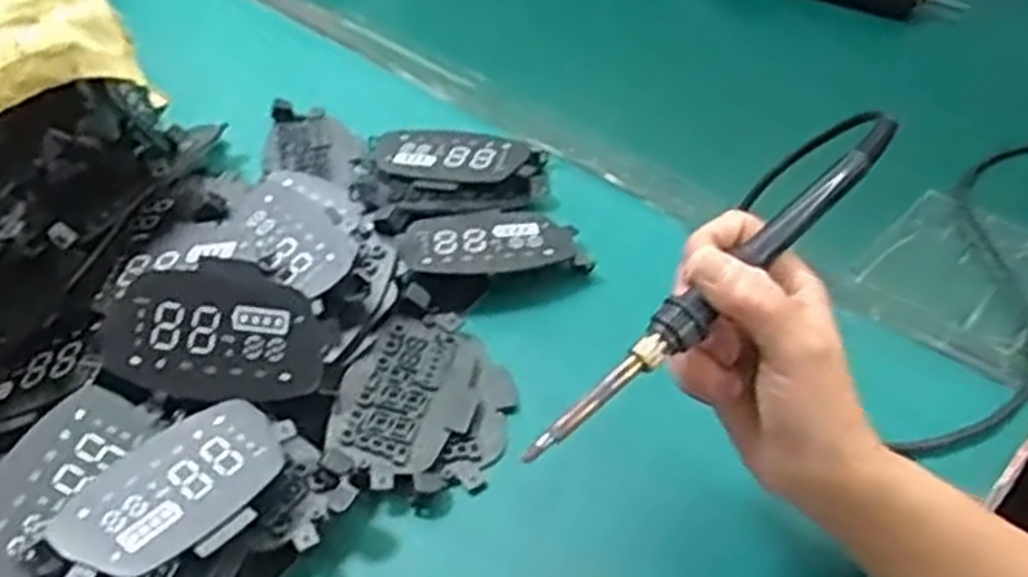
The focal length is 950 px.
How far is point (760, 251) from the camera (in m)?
0.373
